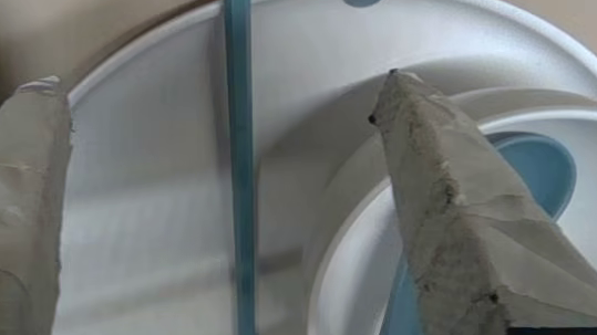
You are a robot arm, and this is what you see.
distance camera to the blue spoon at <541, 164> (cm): 23
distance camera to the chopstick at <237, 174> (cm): 24
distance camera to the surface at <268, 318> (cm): 27
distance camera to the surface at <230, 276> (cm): 26
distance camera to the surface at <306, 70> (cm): 23
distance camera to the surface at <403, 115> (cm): 13
